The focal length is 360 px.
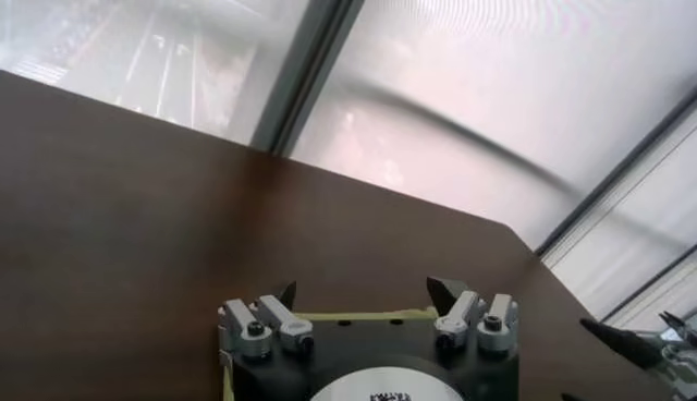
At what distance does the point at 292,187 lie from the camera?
56.1 cm

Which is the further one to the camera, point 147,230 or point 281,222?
point 281,222

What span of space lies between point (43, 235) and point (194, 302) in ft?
0.449

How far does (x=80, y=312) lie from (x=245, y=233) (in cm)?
18.4

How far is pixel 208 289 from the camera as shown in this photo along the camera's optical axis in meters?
0.342

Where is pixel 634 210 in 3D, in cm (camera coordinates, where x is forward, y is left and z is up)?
(140.6, -112.8, -3.6)

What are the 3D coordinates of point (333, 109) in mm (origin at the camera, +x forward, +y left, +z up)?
(810, 36, 208)

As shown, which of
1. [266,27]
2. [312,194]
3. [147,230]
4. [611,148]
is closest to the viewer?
[147,230]

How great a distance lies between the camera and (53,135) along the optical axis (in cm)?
39.8

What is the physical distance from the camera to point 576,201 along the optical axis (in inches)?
50.73

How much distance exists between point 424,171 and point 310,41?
1.560ft

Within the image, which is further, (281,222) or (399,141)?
(399,141)

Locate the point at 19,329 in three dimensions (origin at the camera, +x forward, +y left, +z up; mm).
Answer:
(242, 225, -87)

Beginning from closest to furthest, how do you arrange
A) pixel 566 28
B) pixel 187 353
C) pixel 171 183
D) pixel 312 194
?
pixel 187 353 → pixel 171 183 → pixel 312 194 → pixel 566 28

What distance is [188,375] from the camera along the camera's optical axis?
273 mm

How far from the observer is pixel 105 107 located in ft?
1.602

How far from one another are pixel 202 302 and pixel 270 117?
519mm

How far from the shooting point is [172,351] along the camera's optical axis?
281mm

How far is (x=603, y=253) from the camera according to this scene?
1534 mm

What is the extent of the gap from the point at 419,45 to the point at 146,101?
22.19 inches

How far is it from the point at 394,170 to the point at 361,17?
1.300ft

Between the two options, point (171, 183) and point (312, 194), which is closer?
point (171, 183)

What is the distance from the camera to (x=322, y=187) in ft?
1.998
